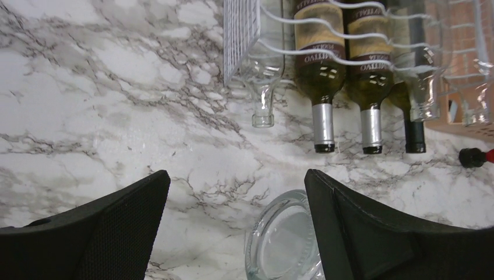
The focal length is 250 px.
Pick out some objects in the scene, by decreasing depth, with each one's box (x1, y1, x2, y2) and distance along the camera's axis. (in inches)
- red bottle with black cap: [458, 148, 494, 168], 19.6 in
- green wine bottle: [388, 82, 426, 153], 16.6 in
- green wine bottle: [344, 6, 393, 154], 14.9 in
- clear glass bottle: [388, 0, 451, 121], 14.0 in
- green wine bottle: [294, 0, 346, 153], 13.8 in
- clear glass bottle: [444, 0, 494, 126], 13.7 in
- brown box: [425, 0, 494, 142], 13.5 in
- clear glass bottle: [239, 0, 285, 128], 13.4 in
- white wire rack: [224, 0, 442, 85], 11.1 in

